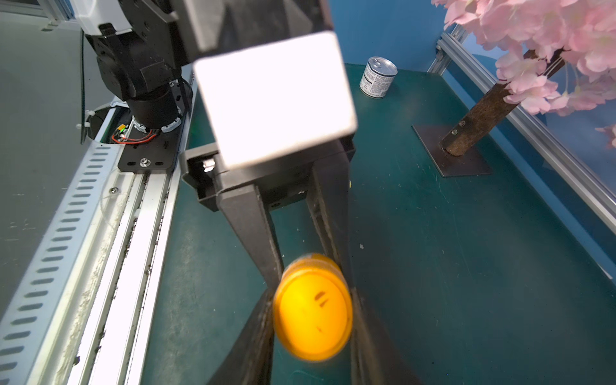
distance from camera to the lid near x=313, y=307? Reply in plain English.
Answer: Roughly 85 millimetres.
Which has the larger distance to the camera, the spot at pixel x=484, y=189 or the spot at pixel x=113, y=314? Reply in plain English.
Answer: My answer is the spot at pixel x=484, y=189.
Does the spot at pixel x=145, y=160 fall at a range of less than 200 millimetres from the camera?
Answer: no
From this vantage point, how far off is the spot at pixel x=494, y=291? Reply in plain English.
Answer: I'd say 331 millimetres.
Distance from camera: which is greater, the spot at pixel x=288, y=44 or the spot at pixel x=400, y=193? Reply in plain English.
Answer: Probably the spot at pixel x=400, y=193.
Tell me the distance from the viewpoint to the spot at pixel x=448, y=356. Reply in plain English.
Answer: The spot at pixel x=448, y=356 sits about 269 millimetres away.
